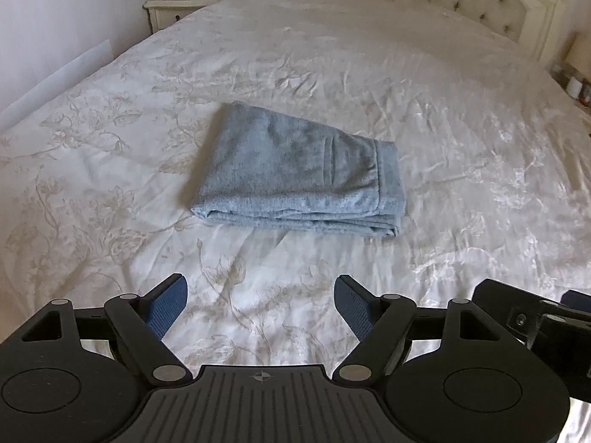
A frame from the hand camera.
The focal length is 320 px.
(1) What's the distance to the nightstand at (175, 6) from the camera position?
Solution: Roughly 146.5 centimeters.
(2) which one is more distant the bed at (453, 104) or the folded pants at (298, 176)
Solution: That's the bed.
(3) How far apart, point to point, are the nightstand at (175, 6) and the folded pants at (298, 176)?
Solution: Estimated: 162.0 centimeters.
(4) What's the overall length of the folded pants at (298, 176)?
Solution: 30.6 centimeters.
